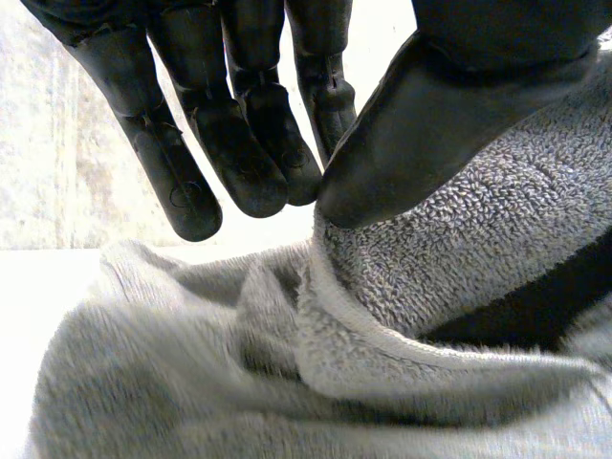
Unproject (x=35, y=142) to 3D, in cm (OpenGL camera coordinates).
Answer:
(-34.1, 11.4, -46.8)

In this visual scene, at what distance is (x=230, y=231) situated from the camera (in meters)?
0.646

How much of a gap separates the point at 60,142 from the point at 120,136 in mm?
74

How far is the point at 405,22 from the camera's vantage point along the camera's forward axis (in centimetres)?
79.6

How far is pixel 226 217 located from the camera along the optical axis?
0.633m

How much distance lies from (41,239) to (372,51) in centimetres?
67.4

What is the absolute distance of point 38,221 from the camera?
482 mm

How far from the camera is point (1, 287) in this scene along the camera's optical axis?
0.356 metres

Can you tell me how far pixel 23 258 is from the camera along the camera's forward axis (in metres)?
0.450

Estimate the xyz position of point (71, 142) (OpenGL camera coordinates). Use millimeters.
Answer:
(-310, 120, -490)

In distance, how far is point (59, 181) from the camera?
0.489m

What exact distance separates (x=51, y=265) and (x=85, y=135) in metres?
0.179

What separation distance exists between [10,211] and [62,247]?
0.072m

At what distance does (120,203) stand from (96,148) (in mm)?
80

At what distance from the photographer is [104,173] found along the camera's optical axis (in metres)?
0.518

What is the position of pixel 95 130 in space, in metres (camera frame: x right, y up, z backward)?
(-0.286, 0.138, -0.503)

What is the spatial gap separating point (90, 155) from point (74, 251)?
0.132m

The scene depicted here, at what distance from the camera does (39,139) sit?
0.470 metres
